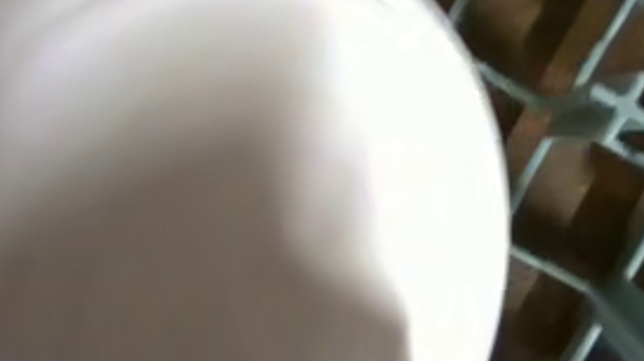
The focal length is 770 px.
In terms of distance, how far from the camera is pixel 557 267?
20.4 centimetres

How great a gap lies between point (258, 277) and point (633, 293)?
12.3 cm

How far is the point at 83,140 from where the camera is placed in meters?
0.092

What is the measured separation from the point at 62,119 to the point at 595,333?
16.0cm

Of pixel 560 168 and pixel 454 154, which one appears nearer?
pixel 454 154

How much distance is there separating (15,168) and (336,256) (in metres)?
0.041

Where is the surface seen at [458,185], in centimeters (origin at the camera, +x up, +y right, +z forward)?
(-0.1, 2.1, 11.2)

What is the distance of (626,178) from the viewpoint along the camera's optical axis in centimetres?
20.5

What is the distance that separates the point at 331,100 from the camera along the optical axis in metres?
0.101

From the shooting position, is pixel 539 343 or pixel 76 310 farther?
pixel 539 343

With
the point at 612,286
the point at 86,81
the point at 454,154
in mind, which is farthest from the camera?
the point at 612,286

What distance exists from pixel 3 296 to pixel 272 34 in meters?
0.043

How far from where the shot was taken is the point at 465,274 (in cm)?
11.6

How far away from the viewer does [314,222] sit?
10.4 centimetres

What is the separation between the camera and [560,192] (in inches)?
8.20

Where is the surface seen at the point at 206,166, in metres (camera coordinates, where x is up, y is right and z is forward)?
(0.002, -0.014, 0.098)

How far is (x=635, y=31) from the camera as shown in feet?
0.657

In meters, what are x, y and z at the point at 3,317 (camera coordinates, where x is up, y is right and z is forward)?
(-0.015, -0.035, 0.092)

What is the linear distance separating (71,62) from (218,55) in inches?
0.64

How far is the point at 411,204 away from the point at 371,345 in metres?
0.021

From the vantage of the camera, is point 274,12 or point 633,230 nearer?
point 274,12

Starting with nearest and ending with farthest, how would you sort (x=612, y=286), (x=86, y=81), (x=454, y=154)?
(x=86, y=81), (x=454, y=154), (x=612, y=286)

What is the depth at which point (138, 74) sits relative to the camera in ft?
0.304
